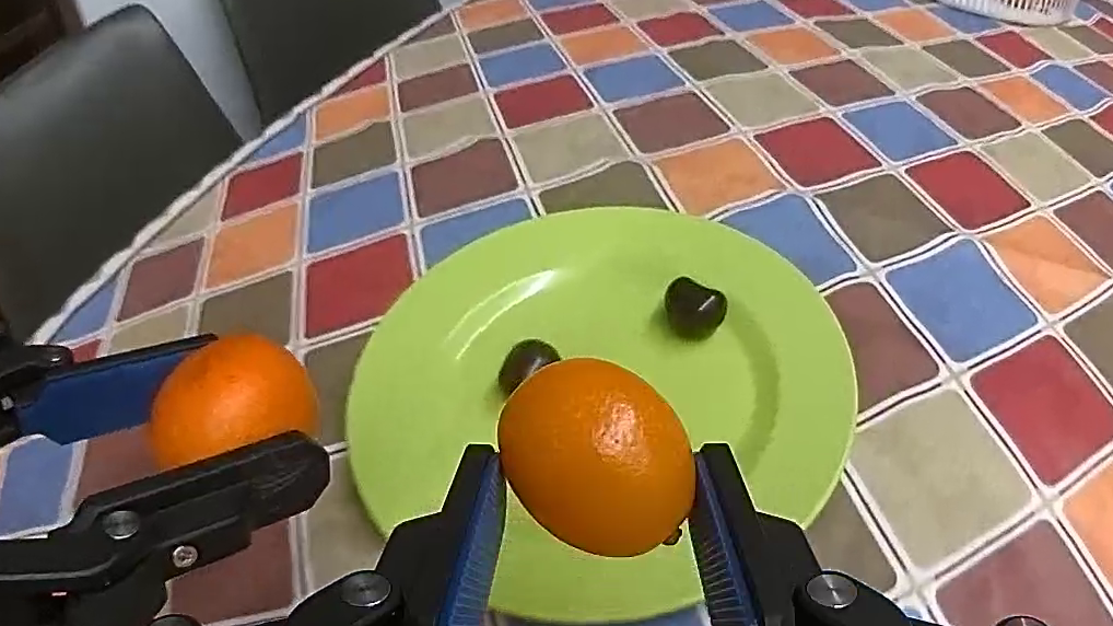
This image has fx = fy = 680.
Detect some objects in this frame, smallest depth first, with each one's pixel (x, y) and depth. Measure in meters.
1. green plate: [775, 384], 0.281 m
2. dark cherry: [526, 357], 0.285 m
3. dark cherry: [693, 310], 0.302 m

